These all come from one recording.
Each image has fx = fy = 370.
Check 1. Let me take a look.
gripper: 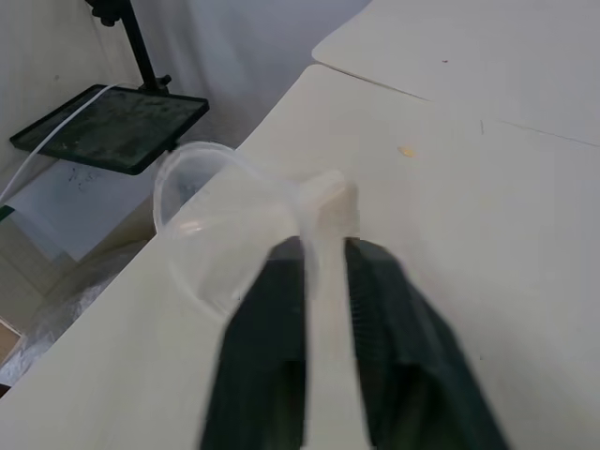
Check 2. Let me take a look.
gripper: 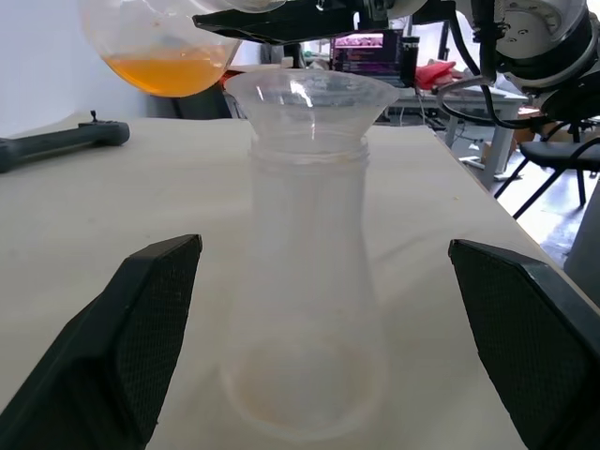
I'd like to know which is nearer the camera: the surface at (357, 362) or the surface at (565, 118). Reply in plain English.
Of the surface at (357, 362) and the surface at (565, 118), the lower depth value goes to the surface at (357, 362).
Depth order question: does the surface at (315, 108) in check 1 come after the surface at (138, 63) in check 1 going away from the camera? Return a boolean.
false
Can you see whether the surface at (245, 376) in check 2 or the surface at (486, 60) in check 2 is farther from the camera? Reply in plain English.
Checking the surface at (245, 376) in check 2 against the surface at (486, 60) in check 2, the farther from the camera turns out to be the surface at (245, 376) in check 2.
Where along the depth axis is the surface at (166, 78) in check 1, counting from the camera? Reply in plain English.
Along the camera's viewing axis, the surface at (166, 78) in check 1 is 78.6 centimetres out.
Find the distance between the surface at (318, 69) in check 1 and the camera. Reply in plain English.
From where the picture was taken, the surface at (318, 69) in check 1 is about 23.9 centimetres away.
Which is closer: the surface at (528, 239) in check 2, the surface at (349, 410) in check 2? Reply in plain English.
Between the surface at (349, 410) in check 2 and the surface at (528, 239) in check 2, the nearer to the camera turns out to be the surface at (349, 410) in check 2.
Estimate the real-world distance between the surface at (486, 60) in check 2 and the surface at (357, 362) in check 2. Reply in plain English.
Between the surface at (486, 60) in check 2 and the surface at (357, 362) in check 2, the distance is 16.5 centimetres.
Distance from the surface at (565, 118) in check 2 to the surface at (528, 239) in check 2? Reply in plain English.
Measured in 3D, the distance from the surface at (528, 239) in check 2 to the surface at (565, 118) in check 2 is 11.5 centimetres.
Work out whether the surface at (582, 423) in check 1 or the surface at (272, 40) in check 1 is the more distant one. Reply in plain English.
Checking the surface at (582, 423) in check 1 against the surface at (272, 40) in check 1, the farther from the camera turns out to be the surface at (272, 40) in check 1.
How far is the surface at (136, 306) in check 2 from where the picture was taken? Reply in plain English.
From the look of it, the surface at (136, 306) in check 2 is 6.3 centimetres from the camera.
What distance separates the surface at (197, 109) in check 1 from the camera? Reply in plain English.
The surface at (197, 109) in check 1 appears at a camera distance of 70.0 centimetres.
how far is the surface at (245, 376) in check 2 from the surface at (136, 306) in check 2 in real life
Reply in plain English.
Between the surface at (136, 306) in check 2 and the surface at (245, 376) in check 2, the distance is 14.7 centimetres.
